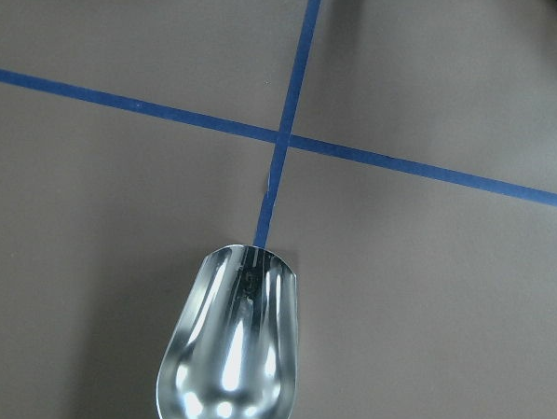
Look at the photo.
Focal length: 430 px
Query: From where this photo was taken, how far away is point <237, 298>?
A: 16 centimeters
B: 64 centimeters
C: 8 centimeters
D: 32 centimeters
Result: D
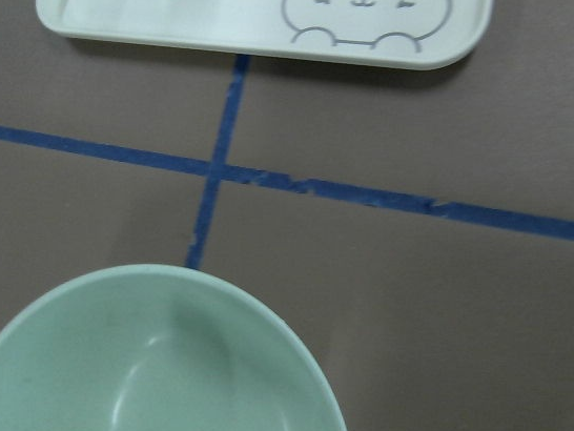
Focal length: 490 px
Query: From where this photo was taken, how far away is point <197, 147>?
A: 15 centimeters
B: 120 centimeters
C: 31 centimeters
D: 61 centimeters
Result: C
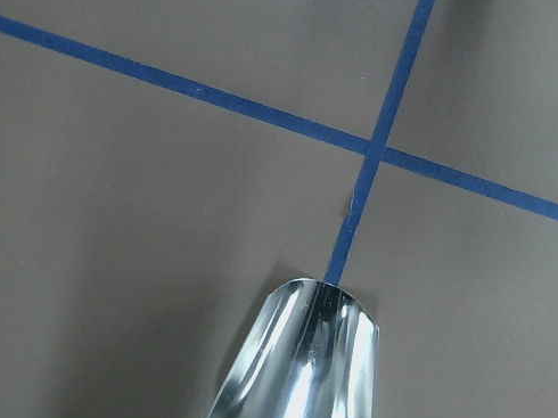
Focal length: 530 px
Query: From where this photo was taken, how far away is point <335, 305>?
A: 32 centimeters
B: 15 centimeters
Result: A
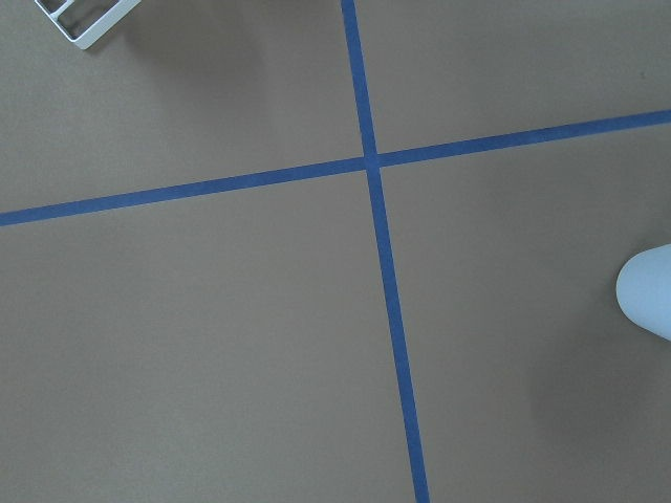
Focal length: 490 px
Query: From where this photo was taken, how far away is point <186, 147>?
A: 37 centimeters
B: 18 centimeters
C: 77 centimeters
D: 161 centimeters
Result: A
